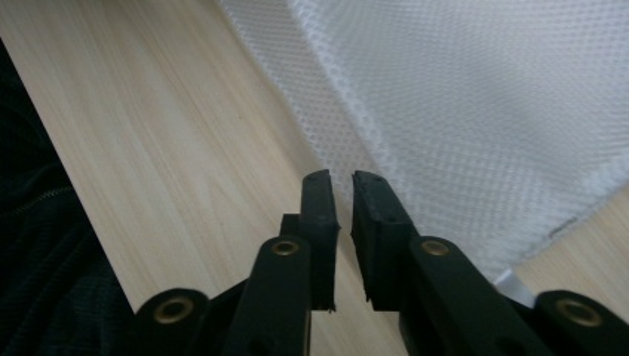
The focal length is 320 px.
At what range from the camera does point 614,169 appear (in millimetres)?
149

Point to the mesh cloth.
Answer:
[482, 111]

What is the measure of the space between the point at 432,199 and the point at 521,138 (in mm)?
55

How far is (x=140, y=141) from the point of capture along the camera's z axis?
0.179 meters

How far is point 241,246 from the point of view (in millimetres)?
163

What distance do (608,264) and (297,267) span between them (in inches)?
6.40

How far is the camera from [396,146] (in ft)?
0.530

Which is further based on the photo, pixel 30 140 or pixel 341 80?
pixel 30 140

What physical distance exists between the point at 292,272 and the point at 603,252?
16.2cm

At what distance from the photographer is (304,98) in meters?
0.173

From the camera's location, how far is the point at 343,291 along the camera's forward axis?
6.08 inches

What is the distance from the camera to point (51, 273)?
18.9cm

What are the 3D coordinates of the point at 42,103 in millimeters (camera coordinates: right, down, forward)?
(-162, -44, 190)

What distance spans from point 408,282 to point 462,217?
90 millimetres

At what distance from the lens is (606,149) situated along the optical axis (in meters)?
0.153

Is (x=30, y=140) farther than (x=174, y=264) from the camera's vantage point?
Yes

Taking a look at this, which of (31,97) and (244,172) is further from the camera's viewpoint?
(31,97)

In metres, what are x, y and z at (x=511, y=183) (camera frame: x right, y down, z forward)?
(0.093, 0.003, 0.152)
